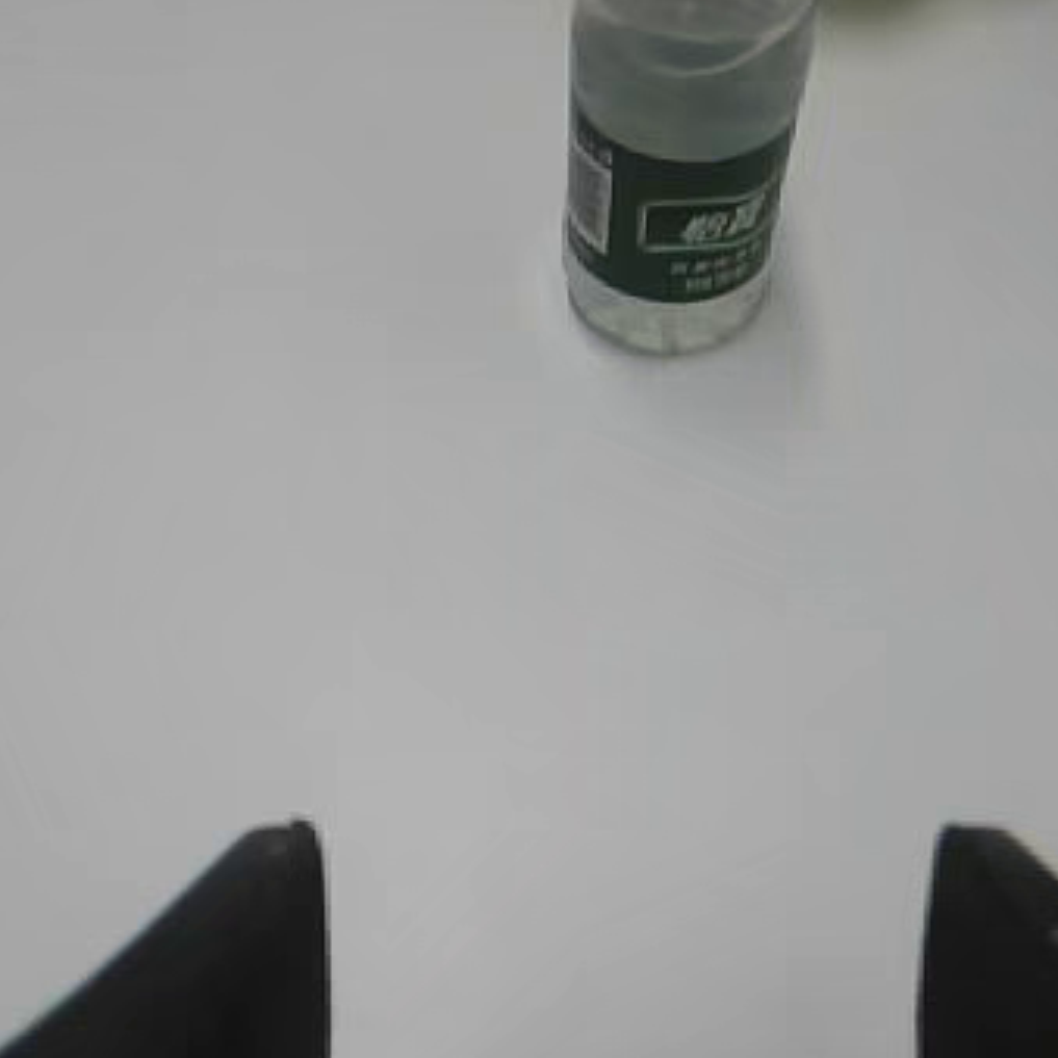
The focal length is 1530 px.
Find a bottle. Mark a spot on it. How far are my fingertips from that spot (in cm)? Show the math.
Where the fingertips would meet: pixel (622, 977), depth ~ 12.0 cm
Bottle: pixel (694, 4), depth ~ 34.2 cm
Ahead = object depth - fingertip depth = 34.2 - 12.0 = 22.2 cm
Right of the fingertips ~ 2.1 cm
Down from the fingertips ~ -15.1 cm
Total distance = sqrt(ahead**2 + right**2 + down**2) = sqrt(22.2**2 + 2.1**2 + (-15.1)**2) = 26.9 cm
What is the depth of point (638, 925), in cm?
34.4
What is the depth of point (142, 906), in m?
0.34
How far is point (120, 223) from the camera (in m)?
0.45
